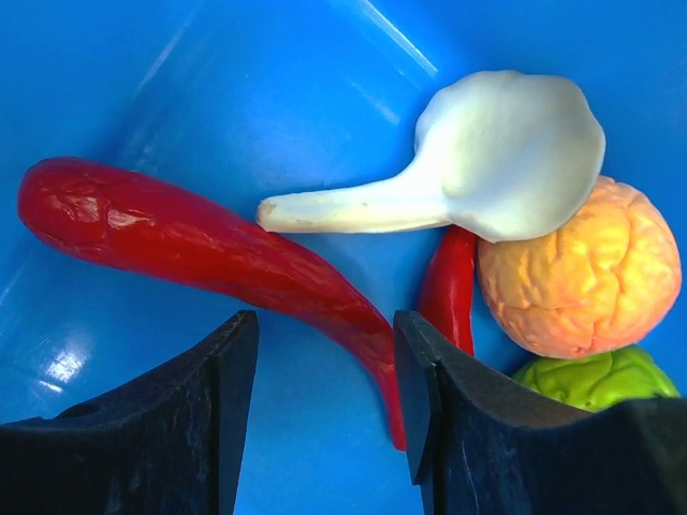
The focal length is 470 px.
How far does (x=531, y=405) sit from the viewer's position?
0.07 meters

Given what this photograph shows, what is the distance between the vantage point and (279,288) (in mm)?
139

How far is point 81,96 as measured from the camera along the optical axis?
130 mm

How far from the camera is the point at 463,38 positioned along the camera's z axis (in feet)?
0.50

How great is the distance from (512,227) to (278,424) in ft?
0.36

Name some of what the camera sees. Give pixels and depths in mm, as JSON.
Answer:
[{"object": "white mushroom", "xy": [491, 160], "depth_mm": 146}, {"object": "green round fruit", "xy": [599, 378], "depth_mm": 167}, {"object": "peach-coloured fruit", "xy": [582, 268], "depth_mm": 142}, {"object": "red chili", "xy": [201, 247], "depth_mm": 128}]

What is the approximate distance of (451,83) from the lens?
0.542 ft

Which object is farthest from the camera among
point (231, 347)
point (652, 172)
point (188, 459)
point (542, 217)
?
point (652, 172)

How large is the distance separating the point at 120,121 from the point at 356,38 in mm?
79

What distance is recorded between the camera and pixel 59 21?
0.412 ft

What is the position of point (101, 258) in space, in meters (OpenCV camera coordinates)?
(-0.063, 0.000, 0.122)

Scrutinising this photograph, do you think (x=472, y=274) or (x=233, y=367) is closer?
(x=233, y=367)

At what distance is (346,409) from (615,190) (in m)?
0.12

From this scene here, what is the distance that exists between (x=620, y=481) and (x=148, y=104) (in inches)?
5.64

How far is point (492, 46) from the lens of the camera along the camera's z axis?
0.15 metres

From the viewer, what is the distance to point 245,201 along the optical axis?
0.15 m

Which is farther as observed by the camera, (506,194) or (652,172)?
(652,172)

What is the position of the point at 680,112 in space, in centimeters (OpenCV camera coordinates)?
(10.0, -4.3, 13.6)
